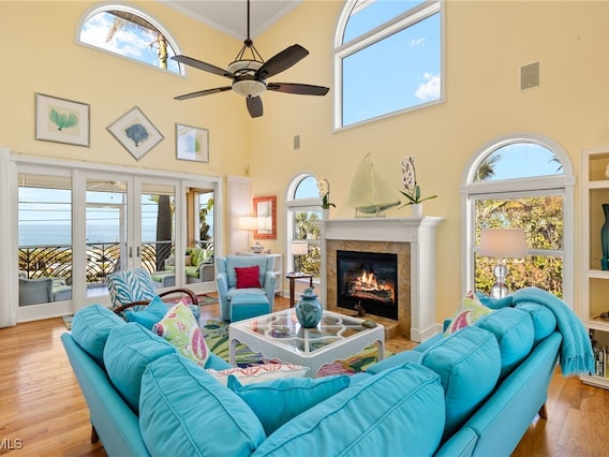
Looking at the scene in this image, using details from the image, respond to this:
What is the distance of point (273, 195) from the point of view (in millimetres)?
6375

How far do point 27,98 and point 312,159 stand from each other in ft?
13.9

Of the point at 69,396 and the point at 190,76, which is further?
the point at 190,76

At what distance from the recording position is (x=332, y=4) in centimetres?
530

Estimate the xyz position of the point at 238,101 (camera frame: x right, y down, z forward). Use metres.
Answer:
(-1.39, -2.66, 6.82)

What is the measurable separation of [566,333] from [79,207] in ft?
19.1

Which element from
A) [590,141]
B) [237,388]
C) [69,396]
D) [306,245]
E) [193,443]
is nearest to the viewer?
[193,443]

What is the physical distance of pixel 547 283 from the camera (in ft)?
11.7

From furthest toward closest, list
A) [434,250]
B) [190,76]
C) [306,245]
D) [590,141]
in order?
[190,76] > [306,245] > [434,250] > [590,141]

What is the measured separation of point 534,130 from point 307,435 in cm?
395

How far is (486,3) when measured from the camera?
3.82 metres

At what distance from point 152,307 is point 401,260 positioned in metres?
2.89

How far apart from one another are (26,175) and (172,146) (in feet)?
7.19

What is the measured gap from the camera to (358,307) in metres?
4.36

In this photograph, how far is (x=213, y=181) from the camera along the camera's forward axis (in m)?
6.47

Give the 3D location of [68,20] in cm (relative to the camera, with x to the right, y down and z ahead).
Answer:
(-351, -308, 472)

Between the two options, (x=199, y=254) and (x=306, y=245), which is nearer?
(x=306, y=245)

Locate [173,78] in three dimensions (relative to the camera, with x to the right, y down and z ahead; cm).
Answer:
(-240, -272, 587)

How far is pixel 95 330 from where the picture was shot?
1.49 meters

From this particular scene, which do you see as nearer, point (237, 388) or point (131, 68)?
point (237, 388)

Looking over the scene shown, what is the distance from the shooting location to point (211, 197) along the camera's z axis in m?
6.52

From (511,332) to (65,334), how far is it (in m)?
2.22

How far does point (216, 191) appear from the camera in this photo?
650 centimetres
